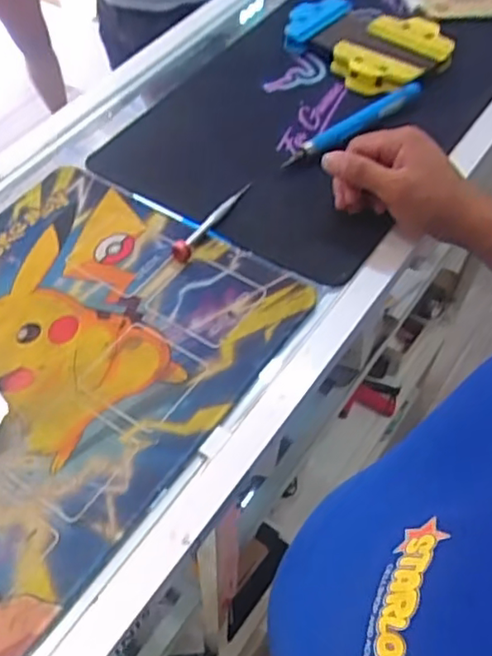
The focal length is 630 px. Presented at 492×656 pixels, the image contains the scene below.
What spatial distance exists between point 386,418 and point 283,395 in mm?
901

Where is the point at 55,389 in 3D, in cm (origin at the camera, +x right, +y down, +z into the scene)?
(-14.6, 4.7, 47.0)

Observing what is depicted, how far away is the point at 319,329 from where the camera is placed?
0.512 metres

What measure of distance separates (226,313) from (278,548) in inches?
28.99

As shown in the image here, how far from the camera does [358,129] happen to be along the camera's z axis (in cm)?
67.3

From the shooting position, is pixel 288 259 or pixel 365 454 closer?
pixel 288 259

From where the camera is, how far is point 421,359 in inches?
55.80

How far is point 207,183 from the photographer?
0.766 m

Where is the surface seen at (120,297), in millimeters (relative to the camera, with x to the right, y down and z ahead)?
(-107, -26, 531)

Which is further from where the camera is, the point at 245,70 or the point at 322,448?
the point at 322,448

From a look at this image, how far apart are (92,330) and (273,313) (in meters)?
0.149

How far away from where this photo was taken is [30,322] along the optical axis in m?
0.509

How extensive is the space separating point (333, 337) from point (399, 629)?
297 millimetres

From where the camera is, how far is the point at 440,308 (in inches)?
55.11

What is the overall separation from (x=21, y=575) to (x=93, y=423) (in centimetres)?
11.6

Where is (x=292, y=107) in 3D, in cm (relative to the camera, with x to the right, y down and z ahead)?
(5.2, -25.6, 76.7)

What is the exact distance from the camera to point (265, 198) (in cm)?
60.3

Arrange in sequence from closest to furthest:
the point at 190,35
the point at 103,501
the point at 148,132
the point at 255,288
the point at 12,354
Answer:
the point at 103,501 → the point at 12,354 → the point at 255,288 → the point at 148,132 → the point at 190,35

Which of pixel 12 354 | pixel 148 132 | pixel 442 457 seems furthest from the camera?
pixel 148 132

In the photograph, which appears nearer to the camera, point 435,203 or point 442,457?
point 442,457

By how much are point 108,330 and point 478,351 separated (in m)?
1.539

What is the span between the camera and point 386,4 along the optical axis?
2.772 feet

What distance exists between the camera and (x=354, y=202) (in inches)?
22.72
